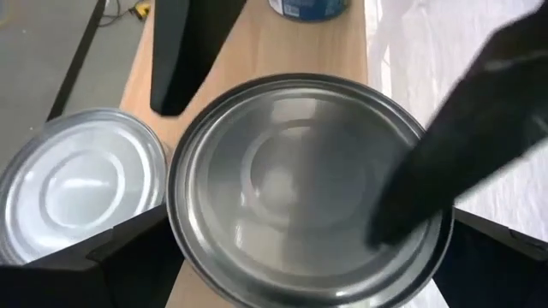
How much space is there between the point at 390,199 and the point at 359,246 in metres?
0.02

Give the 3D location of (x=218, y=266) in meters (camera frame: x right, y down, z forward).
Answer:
(-0.016, 0.030, 0.075)

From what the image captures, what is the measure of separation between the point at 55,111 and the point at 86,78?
229 mm

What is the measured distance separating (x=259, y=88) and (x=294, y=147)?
0.082 feet

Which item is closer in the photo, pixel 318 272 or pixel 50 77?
pixel 318 272

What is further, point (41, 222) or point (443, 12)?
point (443, 12)

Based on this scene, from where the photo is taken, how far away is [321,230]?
3.20 inches

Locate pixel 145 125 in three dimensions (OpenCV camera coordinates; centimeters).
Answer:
(-6.7, -1.6, 14.1)

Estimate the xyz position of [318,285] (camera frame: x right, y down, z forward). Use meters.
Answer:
(0.011, 0.034, 0.073)

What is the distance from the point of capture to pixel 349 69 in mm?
221

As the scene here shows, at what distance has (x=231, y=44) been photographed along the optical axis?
0.775 feet

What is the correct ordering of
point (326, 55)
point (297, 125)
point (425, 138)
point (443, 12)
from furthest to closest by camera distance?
point (443, 12), point (326, 55), point (297, 125), point (425, 138)

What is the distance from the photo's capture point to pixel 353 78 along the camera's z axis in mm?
219

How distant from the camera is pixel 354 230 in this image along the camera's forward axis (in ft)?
0.26

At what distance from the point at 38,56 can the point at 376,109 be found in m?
2.05

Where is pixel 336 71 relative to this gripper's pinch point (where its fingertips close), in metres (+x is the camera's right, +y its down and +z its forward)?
(0.037, -0.087, 0.112)

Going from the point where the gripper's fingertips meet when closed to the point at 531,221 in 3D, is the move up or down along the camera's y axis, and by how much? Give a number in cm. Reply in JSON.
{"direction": "down", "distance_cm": 5.3}

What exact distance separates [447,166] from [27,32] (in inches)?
88.61

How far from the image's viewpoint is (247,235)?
0.08 m

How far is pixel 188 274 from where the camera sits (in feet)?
0.57

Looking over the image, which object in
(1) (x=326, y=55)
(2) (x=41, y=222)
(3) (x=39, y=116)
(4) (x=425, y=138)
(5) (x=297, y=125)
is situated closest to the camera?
(4) (x=425, y=138)

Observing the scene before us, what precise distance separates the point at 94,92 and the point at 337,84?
1674 millimetres

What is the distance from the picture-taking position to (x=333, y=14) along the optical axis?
0.23 metres

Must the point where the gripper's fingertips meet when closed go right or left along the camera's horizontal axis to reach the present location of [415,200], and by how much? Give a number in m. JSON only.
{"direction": "right", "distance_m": 0.025}

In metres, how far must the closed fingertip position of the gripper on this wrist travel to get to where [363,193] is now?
0.03

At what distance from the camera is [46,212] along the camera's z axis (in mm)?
129
